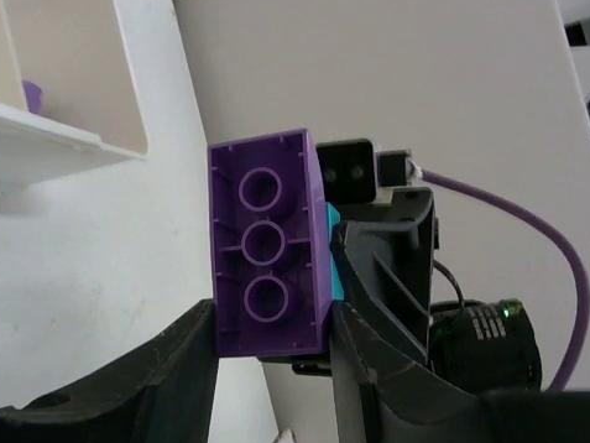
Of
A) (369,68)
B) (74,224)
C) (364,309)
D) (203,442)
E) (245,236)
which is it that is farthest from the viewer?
(369,68)

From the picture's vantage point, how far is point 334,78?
762 millimetres

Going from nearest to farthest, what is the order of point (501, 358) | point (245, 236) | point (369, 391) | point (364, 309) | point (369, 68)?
1. point (369, 391)
2. point (245, 236)
3. point (364, 309)
4. point (501, 358)
5. point (369, 68)

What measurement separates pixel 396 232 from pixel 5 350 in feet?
0.81

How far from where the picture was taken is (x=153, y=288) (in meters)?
0.48

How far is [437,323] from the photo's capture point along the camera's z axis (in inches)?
11.41

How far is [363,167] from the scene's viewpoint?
1.008 ft

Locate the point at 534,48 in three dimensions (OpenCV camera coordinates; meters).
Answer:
(0.340, -0.244, 0.696)

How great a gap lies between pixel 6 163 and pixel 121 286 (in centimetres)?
17.1

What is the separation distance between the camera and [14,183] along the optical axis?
33.7 centimetres

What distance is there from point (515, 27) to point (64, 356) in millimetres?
708

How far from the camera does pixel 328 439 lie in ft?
2.41

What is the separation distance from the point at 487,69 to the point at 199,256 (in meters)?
0.49

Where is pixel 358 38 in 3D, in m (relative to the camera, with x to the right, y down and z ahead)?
(0.096, -0.277, 0.756)

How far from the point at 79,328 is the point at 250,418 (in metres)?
0.34

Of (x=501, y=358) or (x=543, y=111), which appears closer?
(x=501, y=358)

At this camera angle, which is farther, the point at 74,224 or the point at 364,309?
the point at 74,224

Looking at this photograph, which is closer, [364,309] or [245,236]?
[245,236]

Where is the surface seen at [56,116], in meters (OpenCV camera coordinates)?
(-0.175, -0.076, 0.360)

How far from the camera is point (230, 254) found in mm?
143

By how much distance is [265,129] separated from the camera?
2.571 ft

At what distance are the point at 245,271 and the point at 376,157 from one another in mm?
185

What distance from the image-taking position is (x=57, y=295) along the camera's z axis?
348mm
